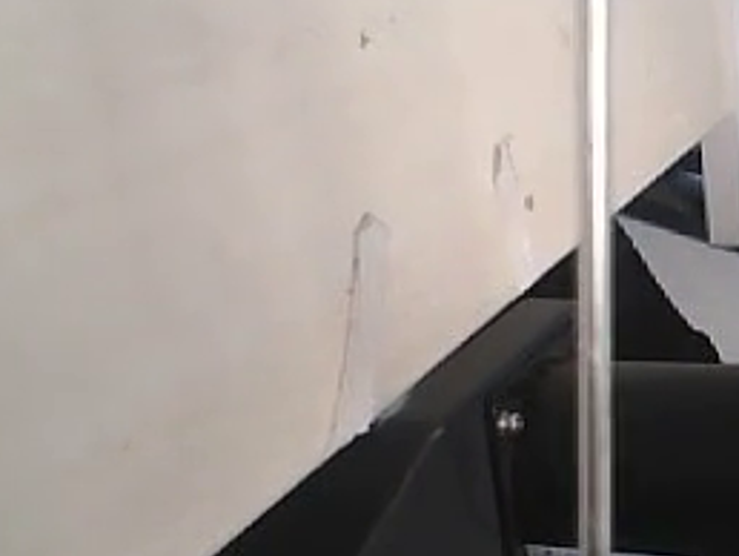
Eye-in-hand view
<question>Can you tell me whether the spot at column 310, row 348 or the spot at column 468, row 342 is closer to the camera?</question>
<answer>The spot at column 310, row 348</answer>
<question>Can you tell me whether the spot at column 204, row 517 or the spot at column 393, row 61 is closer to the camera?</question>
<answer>The spot at column 204, row 517</answer>
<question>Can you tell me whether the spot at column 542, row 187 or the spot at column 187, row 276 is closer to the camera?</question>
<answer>The spot at column 187, row 276</answer>
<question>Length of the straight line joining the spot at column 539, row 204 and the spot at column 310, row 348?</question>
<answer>About 180mm</answer>
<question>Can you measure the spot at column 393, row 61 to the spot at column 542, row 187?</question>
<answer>About 123mm</answer>
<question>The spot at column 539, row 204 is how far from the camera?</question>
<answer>About 548mm</answer>
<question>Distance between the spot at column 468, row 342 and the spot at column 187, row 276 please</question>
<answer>About 156mm</answer>
